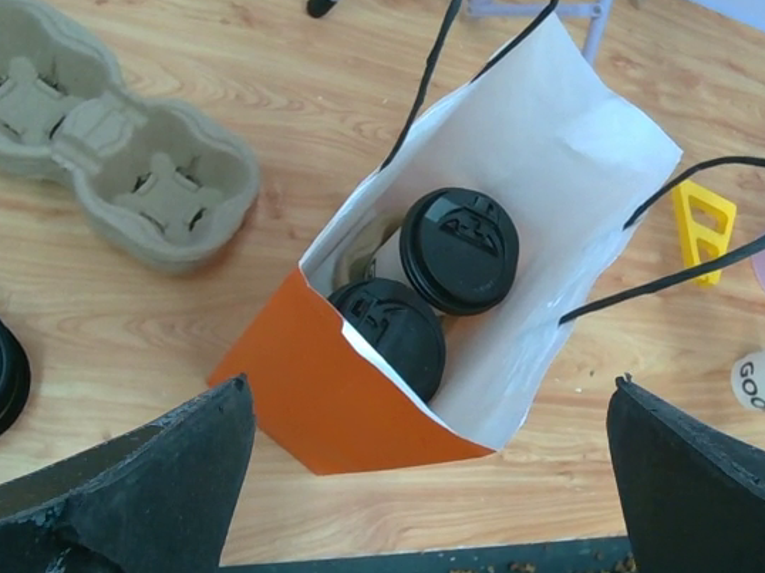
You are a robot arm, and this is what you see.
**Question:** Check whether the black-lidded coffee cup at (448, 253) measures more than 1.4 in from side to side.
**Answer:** yes

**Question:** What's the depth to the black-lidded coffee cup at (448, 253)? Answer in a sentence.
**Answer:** The camera sees the black-lidded coffee cup at (448, 253) at a depth of 40.6 cm.

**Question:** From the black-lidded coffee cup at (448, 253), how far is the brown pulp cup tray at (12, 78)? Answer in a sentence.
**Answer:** The segment joining the black-lidded coffee cup at (448, 253) and the brown pulp cup tray at (12, 78) has a length of 32.5 cm.

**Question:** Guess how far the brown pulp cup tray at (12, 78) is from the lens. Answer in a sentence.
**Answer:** The camera is separated from the brown pulp cup tray at (12, 78) by 41.9 cm.

